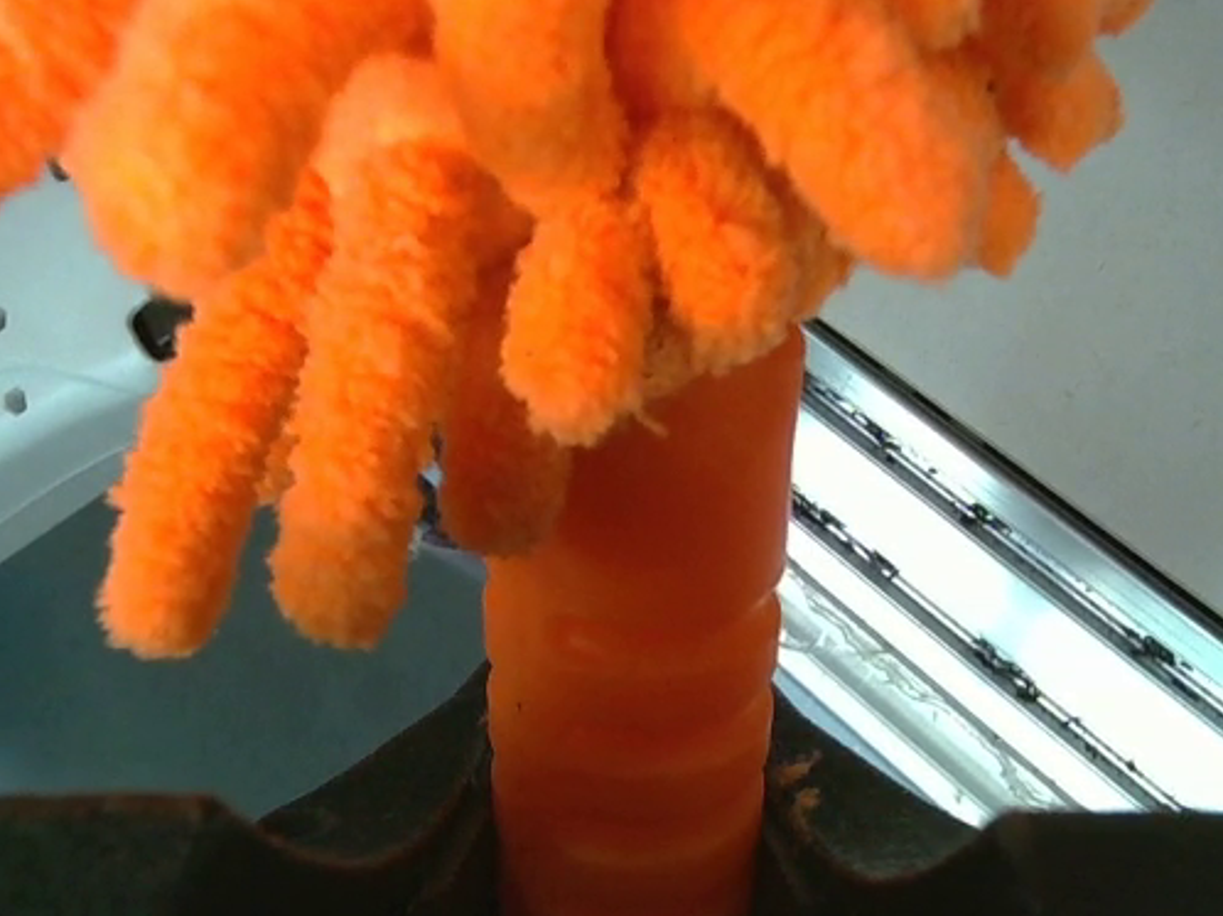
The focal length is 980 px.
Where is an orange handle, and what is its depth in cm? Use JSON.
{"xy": [634, 629], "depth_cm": 7.5}
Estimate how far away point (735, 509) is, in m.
0.073
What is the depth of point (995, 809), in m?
0.283
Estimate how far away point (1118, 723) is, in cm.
26.9
